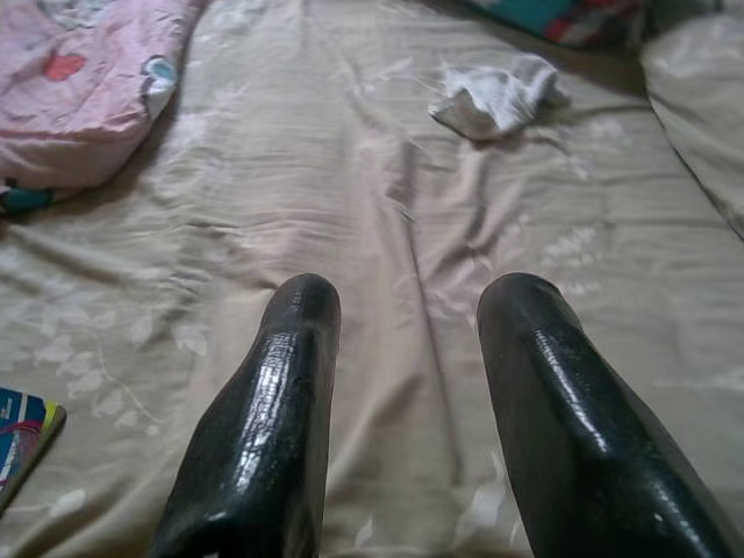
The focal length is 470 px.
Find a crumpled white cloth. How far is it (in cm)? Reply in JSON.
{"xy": [495, 95], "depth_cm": 59.2}
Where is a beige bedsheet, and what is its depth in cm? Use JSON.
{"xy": [348, 198], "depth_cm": 49.1}
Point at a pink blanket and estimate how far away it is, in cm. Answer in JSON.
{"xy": [81, 81], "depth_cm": 60.2}
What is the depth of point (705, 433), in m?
0.34
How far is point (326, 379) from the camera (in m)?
0.08
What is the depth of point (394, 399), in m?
0.34
